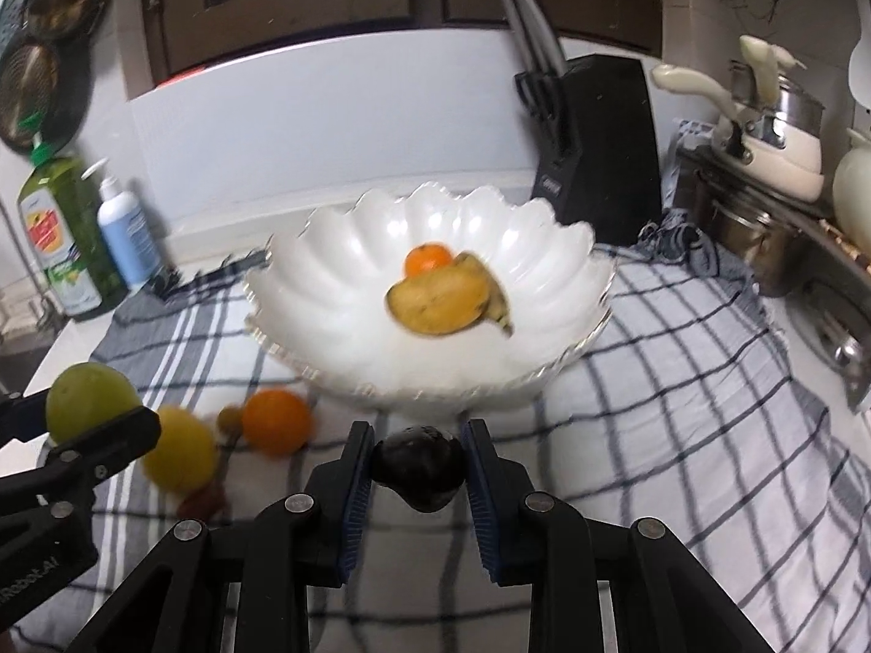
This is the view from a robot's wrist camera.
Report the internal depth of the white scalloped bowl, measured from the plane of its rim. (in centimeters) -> 6
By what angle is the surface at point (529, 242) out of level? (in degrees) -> 49
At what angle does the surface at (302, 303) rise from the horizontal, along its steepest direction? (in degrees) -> 47
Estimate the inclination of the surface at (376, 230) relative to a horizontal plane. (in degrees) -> 52
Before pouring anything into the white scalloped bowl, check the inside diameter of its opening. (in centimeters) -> 27
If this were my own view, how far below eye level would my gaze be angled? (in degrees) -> 40
